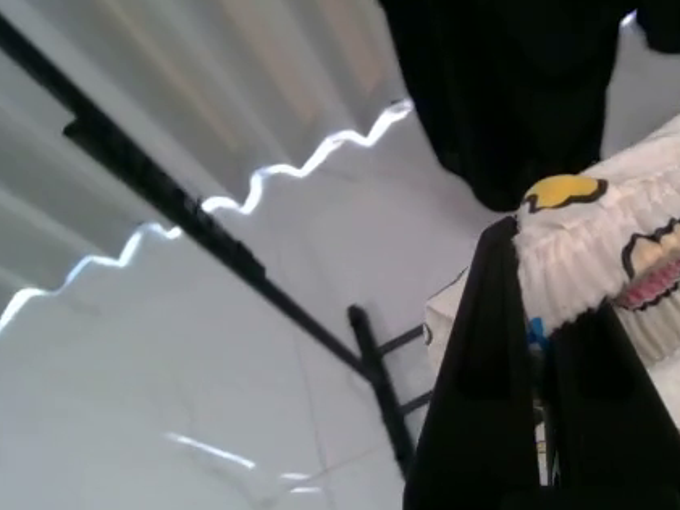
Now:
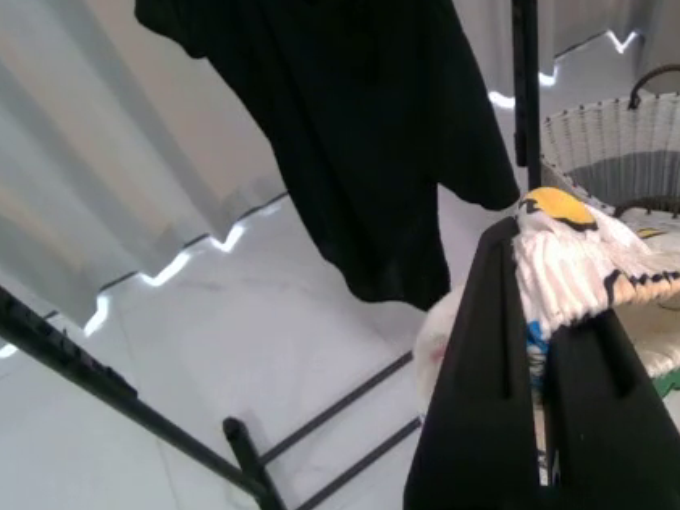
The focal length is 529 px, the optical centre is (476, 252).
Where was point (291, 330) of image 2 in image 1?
[420, 231]
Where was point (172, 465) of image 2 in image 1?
[302, 343]
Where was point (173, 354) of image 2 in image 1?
[310, 240]
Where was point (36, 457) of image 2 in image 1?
[196, 315]
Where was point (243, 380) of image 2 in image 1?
[370, 274]
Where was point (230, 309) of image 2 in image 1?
[364, 203]
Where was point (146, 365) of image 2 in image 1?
[286, 247]
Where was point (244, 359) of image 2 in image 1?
[373, 253]
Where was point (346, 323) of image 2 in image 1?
[474, 231]
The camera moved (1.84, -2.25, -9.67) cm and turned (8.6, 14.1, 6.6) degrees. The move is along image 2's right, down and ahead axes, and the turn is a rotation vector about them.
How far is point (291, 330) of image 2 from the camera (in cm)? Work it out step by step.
Same point in image 1: (420, 231)
Lens distortion: small
Without the rotation = (420, 231) rotated by (-8.6, -14.1, -6.6) degrees = (284, 327)
Parallax in x = 284 - 291 = -7 px, too small to triangulate
Estimated depth ~ 128.7 cm
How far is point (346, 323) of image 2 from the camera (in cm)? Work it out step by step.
Same point in image 1: (474, 231)
Lens distortion: small
Without the rotation = (474, 231) rotated by (-8.6, -14.1, -6.6) degrees = (343, 320)
Parallax in x = 343 - 346 = -3 px, too small to triangulate
Estimated depth ~ 129.2 cm
